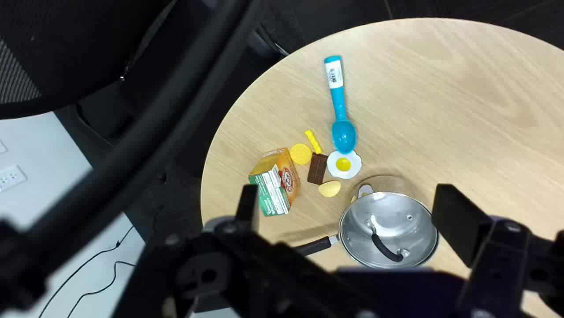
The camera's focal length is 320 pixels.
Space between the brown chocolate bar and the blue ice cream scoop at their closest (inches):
1.6
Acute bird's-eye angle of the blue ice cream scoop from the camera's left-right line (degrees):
81
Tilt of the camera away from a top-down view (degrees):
28
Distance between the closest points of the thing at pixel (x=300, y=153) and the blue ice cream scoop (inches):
2.3
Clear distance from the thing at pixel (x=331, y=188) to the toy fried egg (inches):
0.5
